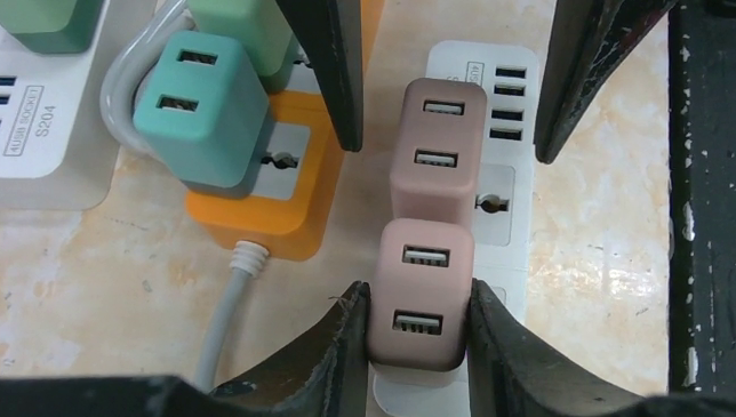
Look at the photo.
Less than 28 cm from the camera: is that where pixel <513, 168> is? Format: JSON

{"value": true}

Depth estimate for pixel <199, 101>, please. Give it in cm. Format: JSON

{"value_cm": 16.0}

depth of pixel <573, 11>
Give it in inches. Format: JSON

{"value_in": 5.1}

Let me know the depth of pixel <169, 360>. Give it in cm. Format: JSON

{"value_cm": 20.4}

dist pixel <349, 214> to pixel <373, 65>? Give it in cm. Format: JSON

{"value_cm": 8.2}

